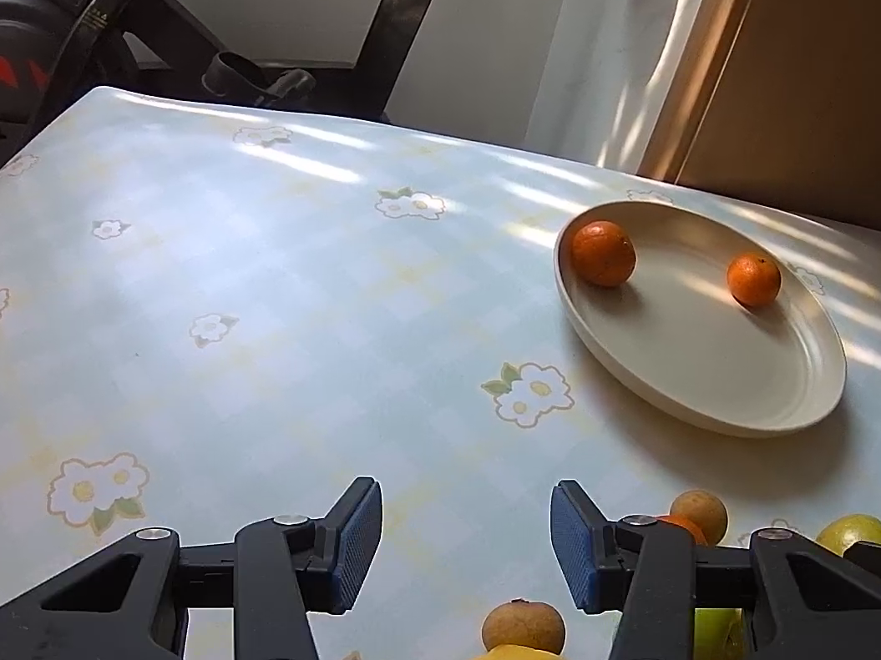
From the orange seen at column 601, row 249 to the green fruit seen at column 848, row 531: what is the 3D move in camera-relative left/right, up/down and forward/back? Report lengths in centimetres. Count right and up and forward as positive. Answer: 9.3, -14.0, -12.0
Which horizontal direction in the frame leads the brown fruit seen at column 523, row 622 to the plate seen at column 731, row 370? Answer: right
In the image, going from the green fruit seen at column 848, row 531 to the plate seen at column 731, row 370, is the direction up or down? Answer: up
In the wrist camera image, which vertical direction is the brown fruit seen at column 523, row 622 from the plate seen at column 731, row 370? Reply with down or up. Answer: down
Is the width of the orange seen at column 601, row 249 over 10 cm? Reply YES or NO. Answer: NO
